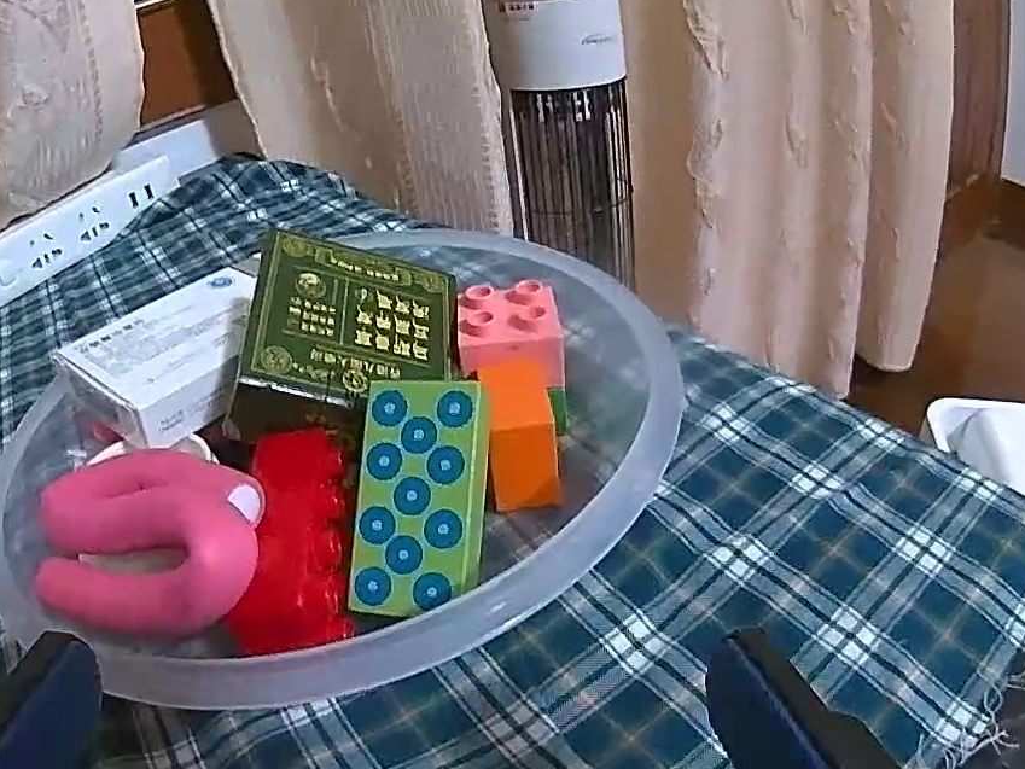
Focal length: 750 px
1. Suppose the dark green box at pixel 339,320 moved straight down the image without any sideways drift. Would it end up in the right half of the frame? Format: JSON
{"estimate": "no"}
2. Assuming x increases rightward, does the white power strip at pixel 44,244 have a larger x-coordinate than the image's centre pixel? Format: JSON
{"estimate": "no"}
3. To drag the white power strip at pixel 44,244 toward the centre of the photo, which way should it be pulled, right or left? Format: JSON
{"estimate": "right"}
